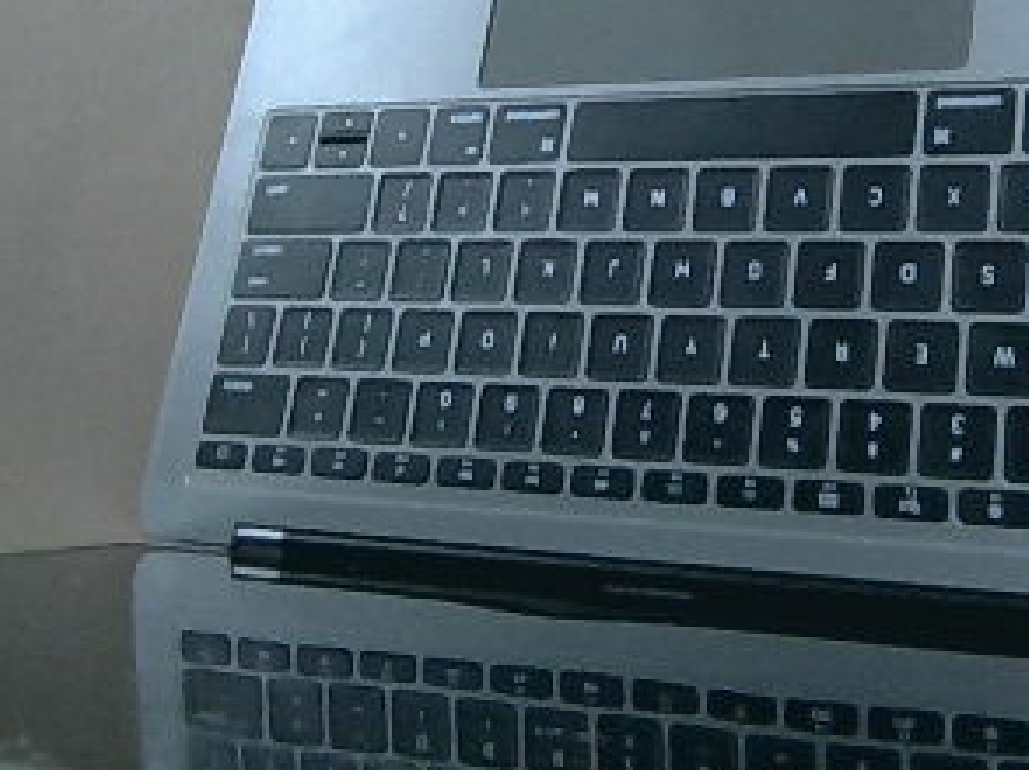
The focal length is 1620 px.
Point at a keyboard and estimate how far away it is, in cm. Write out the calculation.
Position in the image: (876, 306)
Edges: (736, 510), (744, 97)
Size in the image = √((744 - 736)² + (510 - 97)²) = 413 px
True size ≈ 10.1 cm
Depth = focal length · true size / size in the image = 1620 · 10.1 / 413 = 39.6 cm
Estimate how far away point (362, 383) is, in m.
0.421
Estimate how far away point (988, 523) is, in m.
0.347
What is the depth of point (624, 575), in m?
0.376
